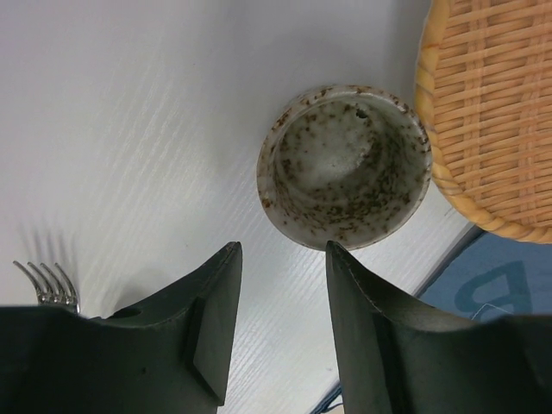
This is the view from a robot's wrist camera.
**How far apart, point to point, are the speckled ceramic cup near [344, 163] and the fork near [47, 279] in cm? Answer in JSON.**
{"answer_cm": 18.6}

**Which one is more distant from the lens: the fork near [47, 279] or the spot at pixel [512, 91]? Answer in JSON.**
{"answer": "fork near [47, 279]"}

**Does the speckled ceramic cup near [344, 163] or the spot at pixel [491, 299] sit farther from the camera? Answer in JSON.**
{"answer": "spot at pixel [491, 299]"}

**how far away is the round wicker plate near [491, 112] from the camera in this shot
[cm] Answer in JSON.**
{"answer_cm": 15.6}

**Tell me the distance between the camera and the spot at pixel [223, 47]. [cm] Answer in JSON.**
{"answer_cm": 15.1}

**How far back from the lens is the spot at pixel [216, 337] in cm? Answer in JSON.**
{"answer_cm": 10.0}

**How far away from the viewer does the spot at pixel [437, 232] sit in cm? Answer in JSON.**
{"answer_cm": 19.8}

